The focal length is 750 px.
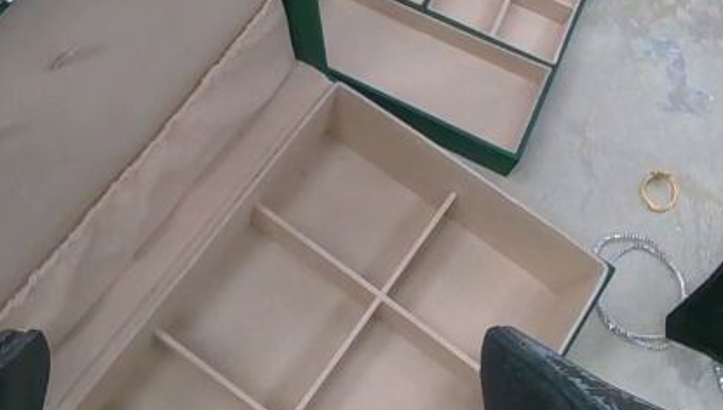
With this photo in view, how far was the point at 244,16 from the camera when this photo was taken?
32.9cm

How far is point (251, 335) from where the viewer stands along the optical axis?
1.267 ft

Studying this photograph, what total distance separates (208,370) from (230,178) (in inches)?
3.62

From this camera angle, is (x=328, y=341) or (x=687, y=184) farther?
(x=687, y=184)

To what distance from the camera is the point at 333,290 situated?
0.40 m

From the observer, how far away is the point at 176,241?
342 millimetres

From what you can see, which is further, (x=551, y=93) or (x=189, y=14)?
(x=551, y=93)

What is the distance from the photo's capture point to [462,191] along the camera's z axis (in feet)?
1.31

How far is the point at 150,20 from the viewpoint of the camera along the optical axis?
27.6 centimetres

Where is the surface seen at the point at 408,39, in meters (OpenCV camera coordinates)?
(0.028, -0.102, 0.470)

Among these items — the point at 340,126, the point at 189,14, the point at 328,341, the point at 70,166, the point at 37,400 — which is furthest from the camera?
the point at 340,126

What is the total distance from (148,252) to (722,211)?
1.102ft

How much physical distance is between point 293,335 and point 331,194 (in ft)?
0.27

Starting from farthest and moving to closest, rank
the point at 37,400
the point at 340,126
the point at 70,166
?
the point at 340,126
the point at 70,166
the point at 37,400

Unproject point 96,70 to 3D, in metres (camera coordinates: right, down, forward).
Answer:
(-0.095, -0.048, 0.262)

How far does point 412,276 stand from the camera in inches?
16.18

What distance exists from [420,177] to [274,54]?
0.349 feet

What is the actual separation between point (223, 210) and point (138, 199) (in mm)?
49

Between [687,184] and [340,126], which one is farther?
[687,184]

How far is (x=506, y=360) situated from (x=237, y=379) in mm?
267

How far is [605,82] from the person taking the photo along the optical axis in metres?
0.48

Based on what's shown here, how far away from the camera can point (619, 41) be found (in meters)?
0.49

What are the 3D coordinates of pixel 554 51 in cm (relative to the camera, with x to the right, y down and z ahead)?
(11.9, -9.5, 48.0)
